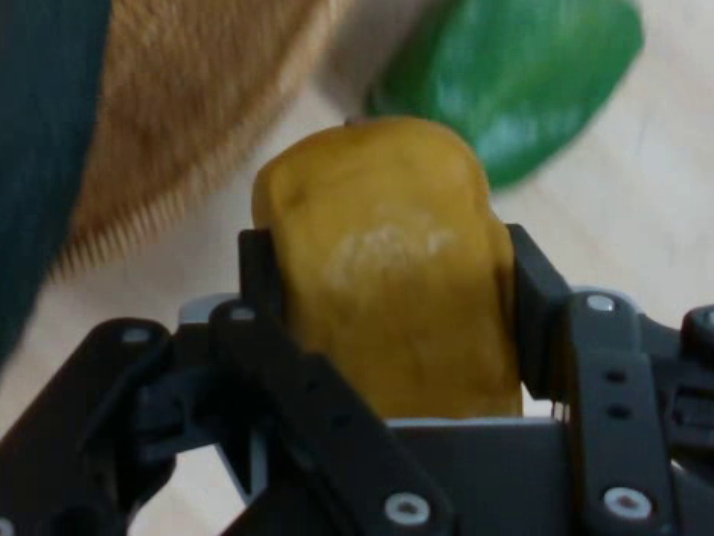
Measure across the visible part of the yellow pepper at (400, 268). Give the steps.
Real size ≈ 4.3 cm
Edge pixels: (282, 276), (513, 262)
Apparent size = √((513 − 282)² + (276 − 262)²) = 231 px
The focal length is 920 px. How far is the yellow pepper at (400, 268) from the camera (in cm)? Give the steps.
Distance from the camera = focal length × real size / apparent size = 920 × 4.3 / 231 = 17.1 cm
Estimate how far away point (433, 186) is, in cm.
17.8
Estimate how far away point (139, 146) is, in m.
0.30
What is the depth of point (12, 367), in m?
0.31
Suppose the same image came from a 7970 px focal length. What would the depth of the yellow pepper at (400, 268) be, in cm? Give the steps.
Distance from the camera = focal length × real size / apparent size = 7970 × 4.3 / 231 = 148.4 cm
